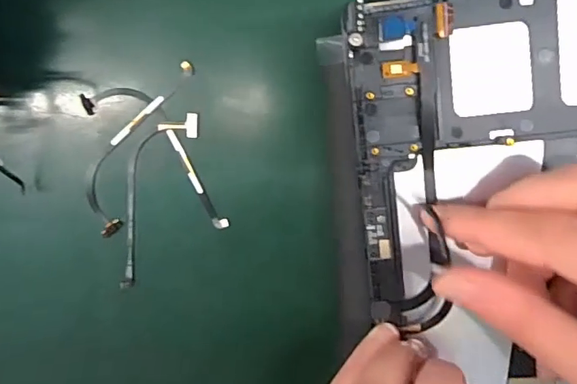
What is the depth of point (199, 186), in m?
0.220
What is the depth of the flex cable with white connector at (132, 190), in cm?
22.4
